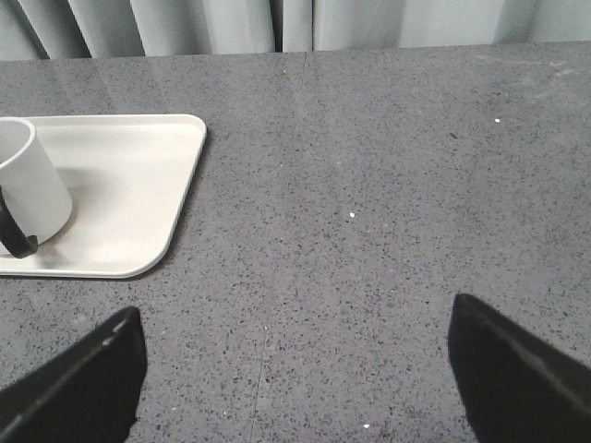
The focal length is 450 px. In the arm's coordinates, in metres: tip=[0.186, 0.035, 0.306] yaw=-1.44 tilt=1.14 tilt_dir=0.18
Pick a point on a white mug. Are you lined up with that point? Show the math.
White mug: at (35, 200)
Going straight down, the gripper lands: below the image
Error right in the image ≈ -0.243 m
Error up in the image ≈ 0.224 m
Image right, in the arm's axes = (cos(yaw), sin(yaw)) = (cos(-1.44), sin(-1.44)) = (0.130, -0.991)
Image up, in the arm's axes = (-sin(yaw), cos(yaw)) = (0.991, 0.130)
Move = error right × image right + error up × image up = -0.243 × (0.130, -0.991) + 0.224 × (0.991, 0.130) = (0.190, 0.270) m
Target = tip + move = (0.186, 0.035) + (0.190, 0.270) = (0.376, 0.305) m
Distance to move = √(0.190² + 0.270²) = 0.330 m
Lined up (within 0.02 m)? 0.330 ≥ 0.02, so no
